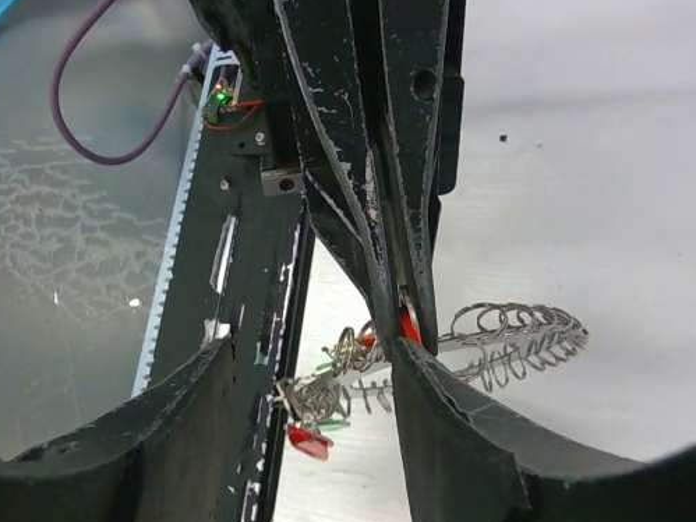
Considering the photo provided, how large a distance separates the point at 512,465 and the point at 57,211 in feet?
1.865

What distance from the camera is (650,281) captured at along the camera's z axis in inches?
15.17

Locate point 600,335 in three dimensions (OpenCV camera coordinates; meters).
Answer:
(0.174, 0.052, 0.380)

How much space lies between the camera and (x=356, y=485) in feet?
1.250

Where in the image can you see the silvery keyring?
[505, 339]

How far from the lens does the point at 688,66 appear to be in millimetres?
435

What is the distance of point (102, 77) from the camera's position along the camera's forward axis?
1.935 feet

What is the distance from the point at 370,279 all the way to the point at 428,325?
2.2cm

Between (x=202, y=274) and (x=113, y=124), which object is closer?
(x=202, y=274)

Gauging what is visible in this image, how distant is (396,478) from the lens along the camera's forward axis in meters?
0.377

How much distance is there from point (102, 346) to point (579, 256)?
1.303 feet

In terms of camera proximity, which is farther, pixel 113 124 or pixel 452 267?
pixel 113 124

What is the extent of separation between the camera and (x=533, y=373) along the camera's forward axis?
0.382m

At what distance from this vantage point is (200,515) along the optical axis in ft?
0.323

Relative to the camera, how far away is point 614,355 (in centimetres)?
37.4

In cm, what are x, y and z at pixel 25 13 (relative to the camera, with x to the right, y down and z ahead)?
(-39.9, -30.6, 66.3)

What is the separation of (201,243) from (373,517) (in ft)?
0.873

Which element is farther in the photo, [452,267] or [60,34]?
[60,34]
